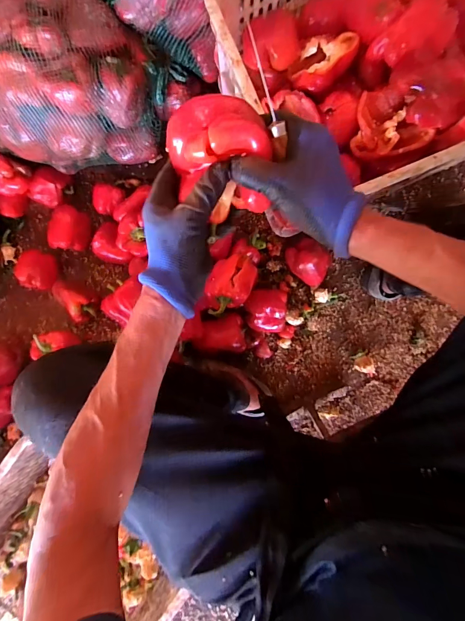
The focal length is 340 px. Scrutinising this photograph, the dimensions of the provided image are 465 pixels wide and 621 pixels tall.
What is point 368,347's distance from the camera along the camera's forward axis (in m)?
0.797

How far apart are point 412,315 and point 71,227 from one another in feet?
2.699

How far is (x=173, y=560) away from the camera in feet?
1.338

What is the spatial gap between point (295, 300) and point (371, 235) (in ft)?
1.631

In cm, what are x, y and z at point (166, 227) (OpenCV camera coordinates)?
(-6.4, -8.2, 32.5)

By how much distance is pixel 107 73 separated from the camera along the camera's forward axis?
58.8 cm

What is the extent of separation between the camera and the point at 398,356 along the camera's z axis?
2.597 ft

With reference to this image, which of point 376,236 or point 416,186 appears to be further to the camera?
point 416,186

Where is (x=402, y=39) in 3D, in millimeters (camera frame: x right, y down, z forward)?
(225, -358, 425)

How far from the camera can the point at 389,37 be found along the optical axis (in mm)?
434

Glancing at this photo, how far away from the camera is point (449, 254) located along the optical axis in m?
0.270

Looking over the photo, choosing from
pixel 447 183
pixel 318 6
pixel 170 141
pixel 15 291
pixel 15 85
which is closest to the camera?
pixel 170 141

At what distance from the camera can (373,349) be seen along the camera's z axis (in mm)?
796

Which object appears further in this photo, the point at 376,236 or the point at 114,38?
the point at 114,38

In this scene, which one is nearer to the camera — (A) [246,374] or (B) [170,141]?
(B) [170,141]

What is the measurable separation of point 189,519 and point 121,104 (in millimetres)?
688

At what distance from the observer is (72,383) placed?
1.234 feet

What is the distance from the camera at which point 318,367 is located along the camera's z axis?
80.7cm

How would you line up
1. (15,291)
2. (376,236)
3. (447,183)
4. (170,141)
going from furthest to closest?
1. (15,291)
2. (447,183)
3. (170,141)
4. (376,236)

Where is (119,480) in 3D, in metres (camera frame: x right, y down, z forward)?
(-0.104, 0.155, 0.322)

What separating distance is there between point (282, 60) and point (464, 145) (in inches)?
11.83

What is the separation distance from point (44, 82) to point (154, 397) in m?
0.609

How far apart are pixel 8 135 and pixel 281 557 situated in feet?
2.784
